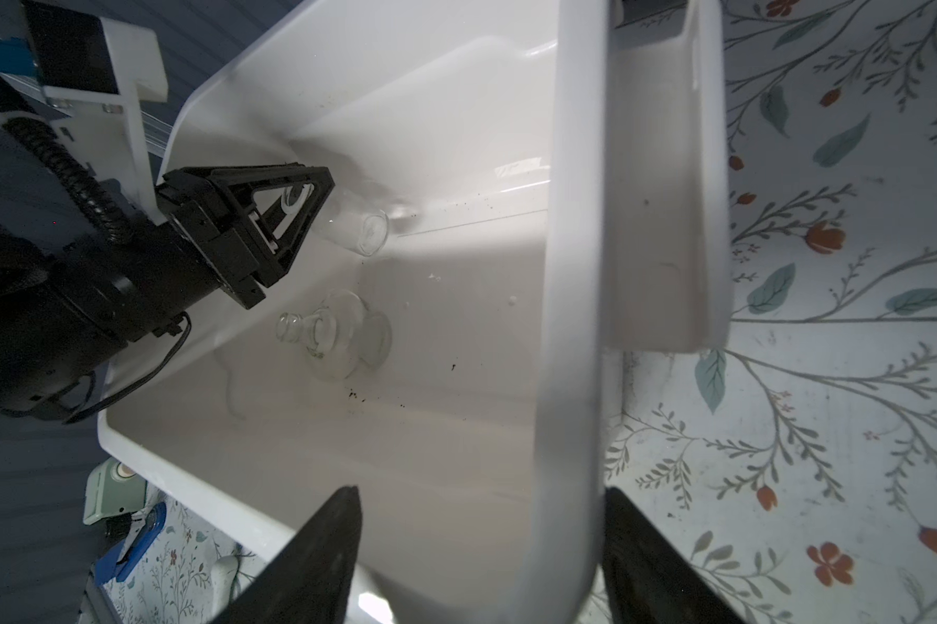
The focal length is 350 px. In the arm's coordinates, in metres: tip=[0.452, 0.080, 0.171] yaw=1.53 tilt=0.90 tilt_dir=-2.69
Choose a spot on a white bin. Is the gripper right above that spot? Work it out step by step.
White bin: pixel (478, 114)
Going straight down, the gripper lands at: (602, 456)
Error right in the picture ≈ -0.042 m
Error up in the picture ≈ 0.205 m
Picture right, in the arm's axes = (cos(yaw), sin(yaw)) = (cos(1.53), sin(1.53)) = (0.041, 0.999)
Picture up, in the arm's axes = (-sin(yaw), cos(yaw)) = (-0.999, 0.041)
Move = error right · picture right + error up · picture up = -0.042 · (0.041, 0.999) + 0.205 · (-0.999, 0.041) = (-0.207, -0.034) m
New position = tip + move = (0.452, 0.080) + (-0.207, -0.034) = (0.245, 0.046) m
Distance to move = √((-0.207)² + (-0.034)²) = 0.210 m
Lined up (within 0.02 m)? 0.210 ≥ 0.02, so no
